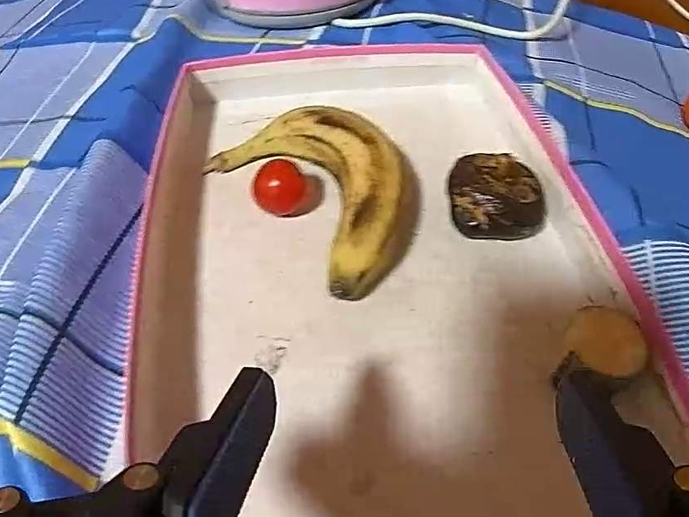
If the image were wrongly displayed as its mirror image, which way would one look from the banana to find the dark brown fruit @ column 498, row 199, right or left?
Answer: left
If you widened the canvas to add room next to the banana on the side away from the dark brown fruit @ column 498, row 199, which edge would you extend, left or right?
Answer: left
